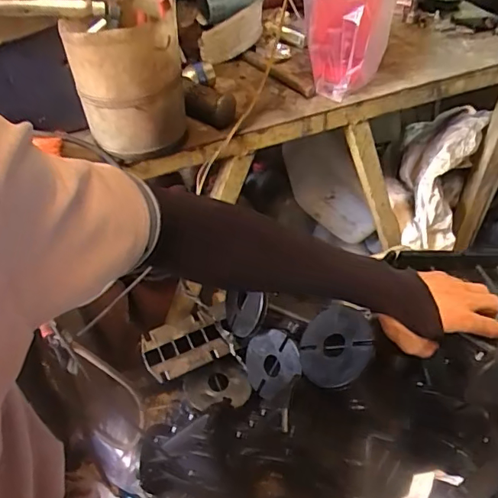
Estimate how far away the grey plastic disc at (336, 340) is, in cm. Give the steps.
Endpoints: (336, 302), (336, 389)
Actual size: about 12.0 cm
Size in the image = 389 - 302 = 87 px
Focal length: about 490 px
Distance = focal length * actual size / size in the image = 490 * 12.0 / 87 = 67.6 cm
